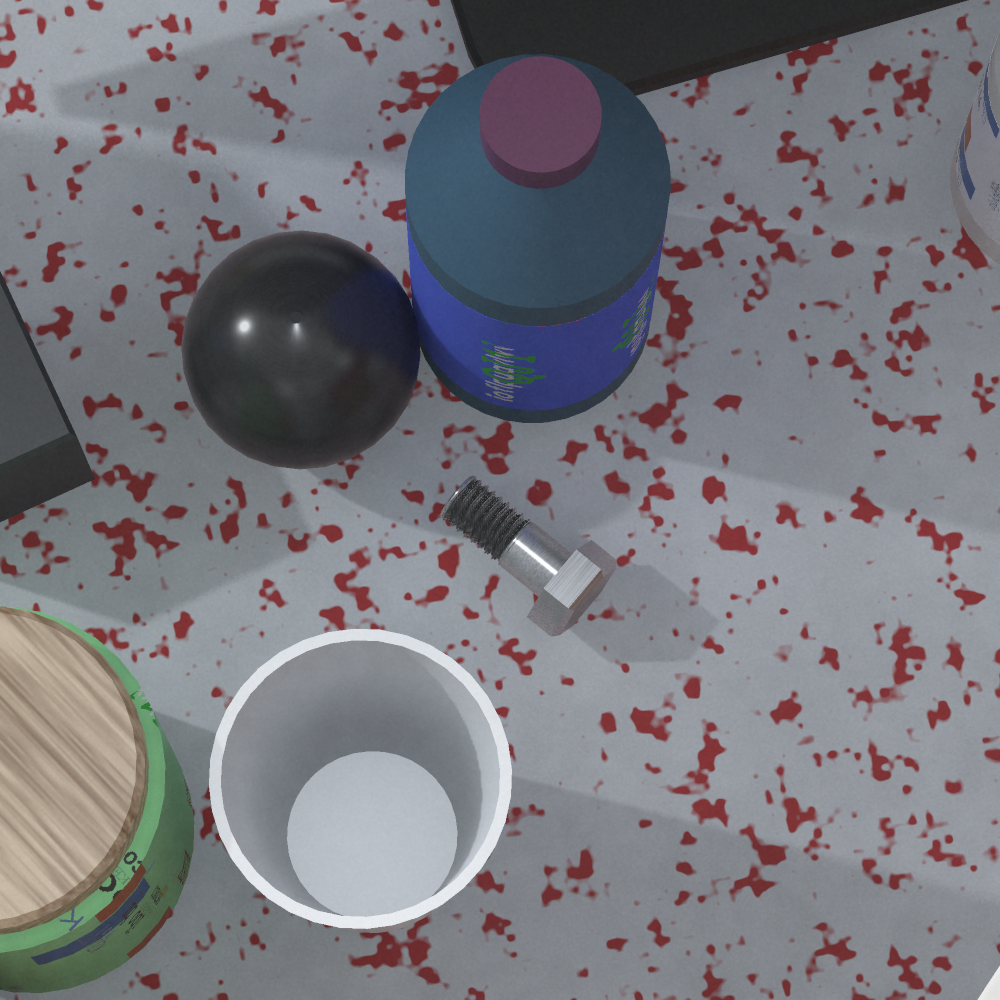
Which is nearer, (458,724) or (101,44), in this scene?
(458,724)

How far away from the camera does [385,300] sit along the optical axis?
41.03 inches

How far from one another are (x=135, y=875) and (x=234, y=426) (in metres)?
0.144

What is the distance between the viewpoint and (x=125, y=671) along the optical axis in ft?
3.171

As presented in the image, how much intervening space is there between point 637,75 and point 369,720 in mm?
210

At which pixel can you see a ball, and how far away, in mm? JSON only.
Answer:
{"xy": [301, 350], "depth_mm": 1027}

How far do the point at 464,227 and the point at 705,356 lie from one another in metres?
0.151

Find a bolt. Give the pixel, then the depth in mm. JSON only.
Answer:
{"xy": [531, 556], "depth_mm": 1061}

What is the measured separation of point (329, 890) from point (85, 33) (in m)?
0.264

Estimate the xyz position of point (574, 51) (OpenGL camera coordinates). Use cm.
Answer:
(2.2, 13.1, -110.6)

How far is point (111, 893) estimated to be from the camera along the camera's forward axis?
95.3cm

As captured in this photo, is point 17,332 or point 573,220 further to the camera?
point 17,332

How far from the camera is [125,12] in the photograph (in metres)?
1.119

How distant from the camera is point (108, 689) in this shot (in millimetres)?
946

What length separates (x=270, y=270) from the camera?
1036 mm

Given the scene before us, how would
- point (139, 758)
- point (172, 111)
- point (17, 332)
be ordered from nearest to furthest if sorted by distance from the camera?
1. point (139, 758)
2. point (17, 332)
3. point (172, 111)

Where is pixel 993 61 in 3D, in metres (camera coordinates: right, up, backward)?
(0.132, 0.117, -1.015)

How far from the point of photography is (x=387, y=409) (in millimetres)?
1046

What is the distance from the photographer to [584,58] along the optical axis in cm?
110.6
